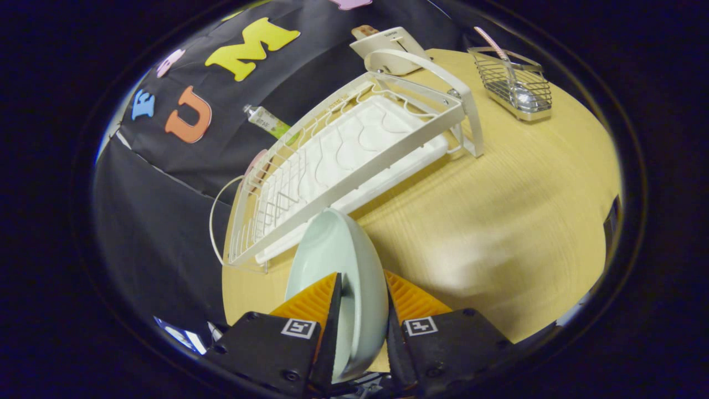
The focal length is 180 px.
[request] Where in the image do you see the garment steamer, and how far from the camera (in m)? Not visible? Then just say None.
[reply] None
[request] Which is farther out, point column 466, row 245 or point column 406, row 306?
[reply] That would be point column 466, row 245.
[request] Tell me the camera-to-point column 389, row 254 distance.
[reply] It's about 0.168m away.
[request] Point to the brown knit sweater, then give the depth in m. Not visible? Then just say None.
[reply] None
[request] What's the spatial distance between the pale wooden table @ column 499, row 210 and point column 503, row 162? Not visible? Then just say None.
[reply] Around 0.059m.
